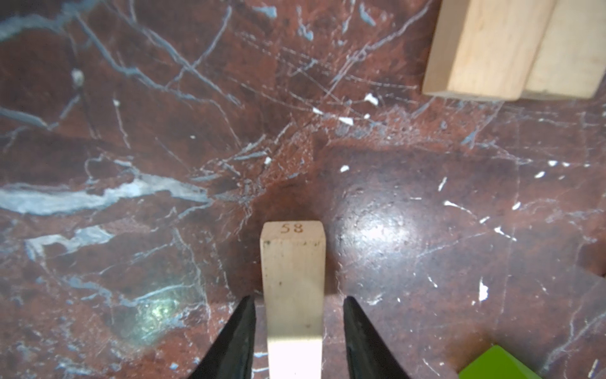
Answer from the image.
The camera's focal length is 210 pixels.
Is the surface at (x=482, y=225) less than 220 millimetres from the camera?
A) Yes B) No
A) Yes
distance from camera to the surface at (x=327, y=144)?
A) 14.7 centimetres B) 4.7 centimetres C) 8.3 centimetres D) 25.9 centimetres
C) 8.3 centimetres
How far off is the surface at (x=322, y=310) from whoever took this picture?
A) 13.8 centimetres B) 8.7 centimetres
B) 8.7 centimetres
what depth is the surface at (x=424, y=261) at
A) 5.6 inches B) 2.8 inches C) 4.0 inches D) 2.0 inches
C) 4.0 inches
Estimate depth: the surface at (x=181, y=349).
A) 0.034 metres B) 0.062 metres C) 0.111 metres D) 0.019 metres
C) 0.111 metres
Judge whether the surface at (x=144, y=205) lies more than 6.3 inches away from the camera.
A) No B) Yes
A) No
